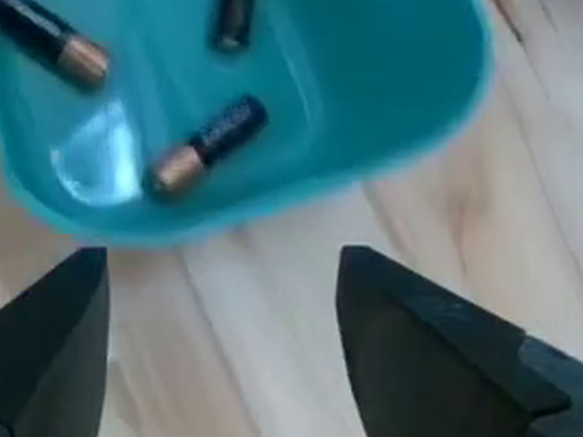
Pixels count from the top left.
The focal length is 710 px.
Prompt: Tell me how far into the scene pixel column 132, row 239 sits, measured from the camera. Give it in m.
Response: approx. 0.166 meters

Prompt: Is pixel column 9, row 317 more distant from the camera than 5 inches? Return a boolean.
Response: false

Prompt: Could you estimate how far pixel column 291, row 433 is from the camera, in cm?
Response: approx. 25.3 centimeters

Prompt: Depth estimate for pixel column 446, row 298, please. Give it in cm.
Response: approx. 9.1 centimeters

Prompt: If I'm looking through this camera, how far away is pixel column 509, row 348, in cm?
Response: approx. 7.8 centimeters

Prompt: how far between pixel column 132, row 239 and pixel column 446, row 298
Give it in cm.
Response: approx. 9.3 centimeters

